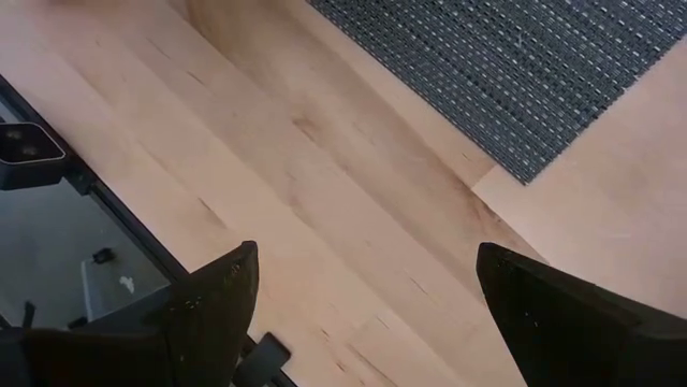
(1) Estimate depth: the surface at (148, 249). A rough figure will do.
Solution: 0.29 m
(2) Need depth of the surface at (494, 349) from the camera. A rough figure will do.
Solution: 0.22 m
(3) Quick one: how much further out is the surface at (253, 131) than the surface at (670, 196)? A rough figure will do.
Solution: 0.06 m
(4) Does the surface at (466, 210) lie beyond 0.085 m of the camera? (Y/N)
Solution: Y
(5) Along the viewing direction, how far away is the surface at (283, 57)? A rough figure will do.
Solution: 0.23 m
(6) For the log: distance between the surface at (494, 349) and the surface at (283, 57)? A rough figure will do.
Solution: 0.23 m
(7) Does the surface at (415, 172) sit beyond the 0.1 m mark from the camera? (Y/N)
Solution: Y
